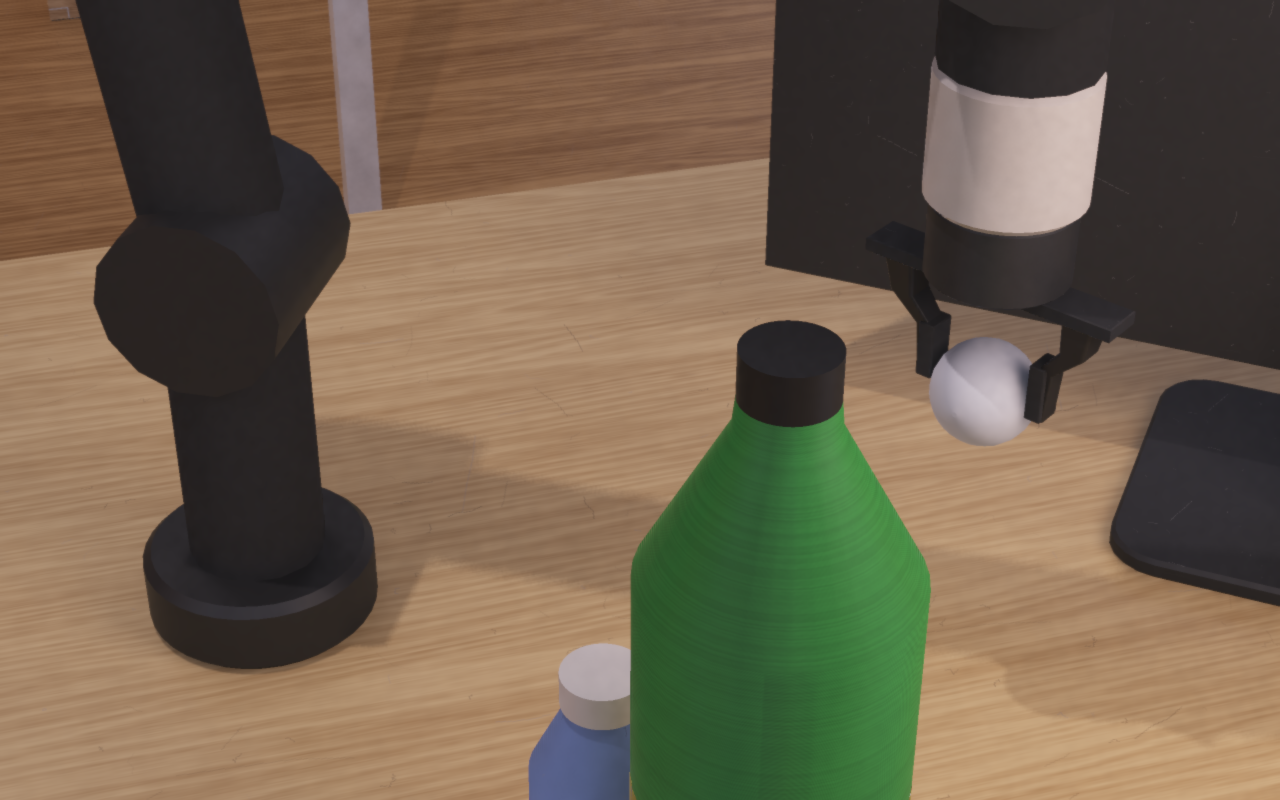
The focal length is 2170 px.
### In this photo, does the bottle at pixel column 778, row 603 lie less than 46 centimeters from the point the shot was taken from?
No.

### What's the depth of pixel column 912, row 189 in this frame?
104.9 centimeters.

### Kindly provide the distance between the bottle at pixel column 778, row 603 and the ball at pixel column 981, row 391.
25.4 centimeters.

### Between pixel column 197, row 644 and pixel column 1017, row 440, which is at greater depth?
Pixel column 1017, row 440.

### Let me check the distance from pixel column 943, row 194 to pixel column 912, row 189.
26.9 centimeters.

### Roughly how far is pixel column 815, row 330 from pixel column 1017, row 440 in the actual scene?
52.8 centimeters.

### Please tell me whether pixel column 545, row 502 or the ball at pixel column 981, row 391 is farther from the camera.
Pixel column 545, row 502.

